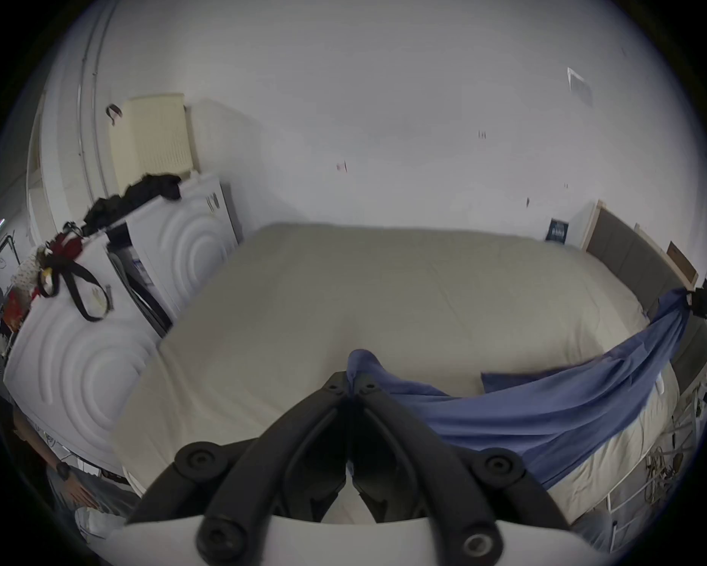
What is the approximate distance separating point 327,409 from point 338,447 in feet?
0.08

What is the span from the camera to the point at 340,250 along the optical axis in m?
0.81

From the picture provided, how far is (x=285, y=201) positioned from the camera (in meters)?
1.03

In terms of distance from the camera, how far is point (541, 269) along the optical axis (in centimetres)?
67.4

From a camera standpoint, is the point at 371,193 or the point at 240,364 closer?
the point at 240,364

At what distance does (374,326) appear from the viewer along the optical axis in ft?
1.67

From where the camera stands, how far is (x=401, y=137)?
0.78 metres

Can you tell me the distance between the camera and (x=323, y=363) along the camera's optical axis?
43.6 centimetres

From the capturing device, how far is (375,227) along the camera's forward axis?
1050mm

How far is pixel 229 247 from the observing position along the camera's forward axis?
93.1 centimetres

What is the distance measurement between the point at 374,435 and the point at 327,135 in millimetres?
1043

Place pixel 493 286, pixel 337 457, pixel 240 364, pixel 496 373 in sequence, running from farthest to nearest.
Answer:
1. pixel 493 286
2. pixel 240 364
3. pixel 496 373
4. pixel 337 457

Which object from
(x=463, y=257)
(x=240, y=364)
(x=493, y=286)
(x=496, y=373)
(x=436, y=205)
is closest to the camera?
(x=496, y=373)

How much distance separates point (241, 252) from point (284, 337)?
53.6cm

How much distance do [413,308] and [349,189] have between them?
678mm

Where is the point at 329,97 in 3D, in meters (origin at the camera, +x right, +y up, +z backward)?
(-0.105, 0.806, -0.702)

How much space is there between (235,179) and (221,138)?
25.4 cm

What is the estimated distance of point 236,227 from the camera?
1162mm

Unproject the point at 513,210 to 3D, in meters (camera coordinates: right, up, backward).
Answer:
(0.815, 0.375, -0.861)

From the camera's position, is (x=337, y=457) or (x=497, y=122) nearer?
(x=337, y=457)

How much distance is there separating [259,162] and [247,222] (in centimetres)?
37.2

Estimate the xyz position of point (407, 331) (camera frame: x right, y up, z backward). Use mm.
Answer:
(128, -115, -493)
